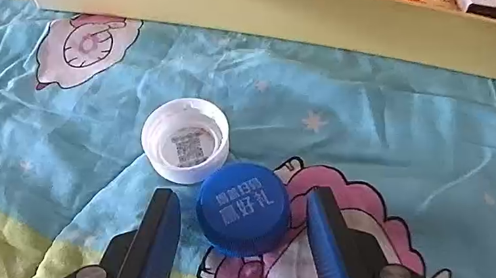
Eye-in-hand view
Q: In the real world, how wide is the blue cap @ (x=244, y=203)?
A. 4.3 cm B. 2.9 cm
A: B
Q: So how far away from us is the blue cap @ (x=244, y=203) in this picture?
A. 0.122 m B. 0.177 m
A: A
